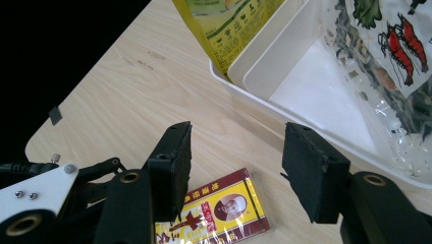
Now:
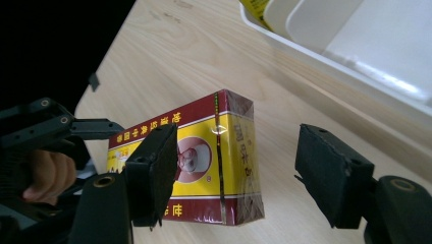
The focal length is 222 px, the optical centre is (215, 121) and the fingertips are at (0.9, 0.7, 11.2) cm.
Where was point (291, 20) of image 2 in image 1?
[247, 77]
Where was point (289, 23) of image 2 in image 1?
[245, 79]
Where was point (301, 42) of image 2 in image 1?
[253, 92]
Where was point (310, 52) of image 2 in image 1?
[259, 99]
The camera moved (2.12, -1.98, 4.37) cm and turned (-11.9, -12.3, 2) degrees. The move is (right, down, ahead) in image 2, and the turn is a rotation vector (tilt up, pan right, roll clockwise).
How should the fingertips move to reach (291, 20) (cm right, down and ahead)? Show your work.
In image 1: (247, 77)
Lens distortion: small
Without the rotation = (247, 77) rotated by (11.9, 12.3, -2) degrees = (300, 20)
Parallax in x = 300 - 291 = 9 px, too small to triangulate
Depth by eye ≈ 14.3 cm
Right of the camera = (x - centre x) × depth / focal length = (291 - 215) × 14.3 / 222 = 4.9 cm
Down from the camera = (y - centre y) × depth / focal length = (20 - 121) × 14.3 / 222 = -6.5 cm
Offset = (right, down, depth) - fingertips = (4.9, -6.5, 14.3) - (0.9, 0.7, 11.2) = (4.0, -7.2, 3.1) cm
Between the fingers? no
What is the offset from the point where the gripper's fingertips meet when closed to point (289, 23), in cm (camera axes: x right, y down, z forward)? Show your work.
In image 1: (245, 79)
Lens distortion: small
Without the rotation = (245, 79) rotated by (11.9, 12.3, -2) degrees = (297, 22)
Parallax in x = 297 - 289 = 8 px, too small to triangulate
Depth by eye ≈ 14.3 cm
Right of the camera = (x - centre x) × depth / focal length = (289 - 215) × 14.3 / 222 = 4.8 cm
Down from the camera = (y - centre y) × depth / focal length = (23 - 121) × 14.3 / 222 = -6.3 cm
Offset = (right, down, depth) - fingertips = (4.8, -6.3, 14.3) - (0.9, 0.7, 11.2) = (3.9, -7.0, 3.1) cm
Between the fingers? no
